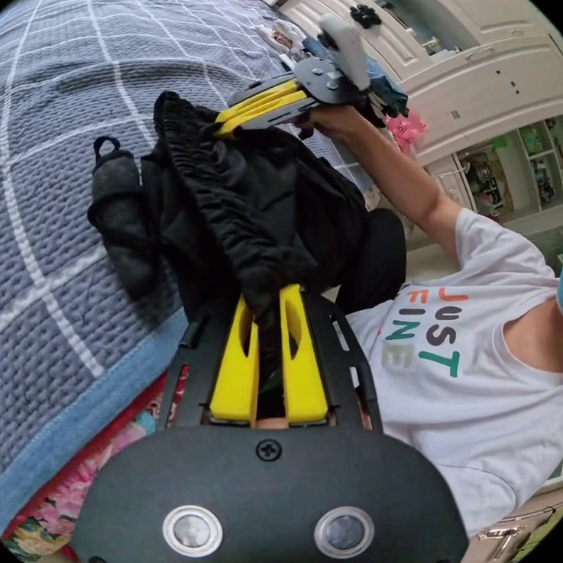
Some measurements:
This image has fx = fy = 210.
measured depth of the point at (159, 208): 17.4 cm
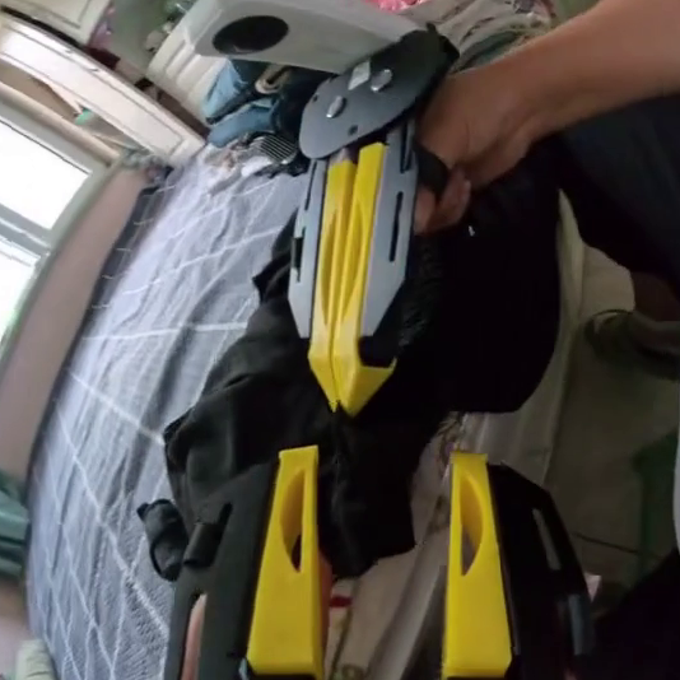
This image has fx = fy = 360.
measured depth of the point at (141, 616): 31.8 cm
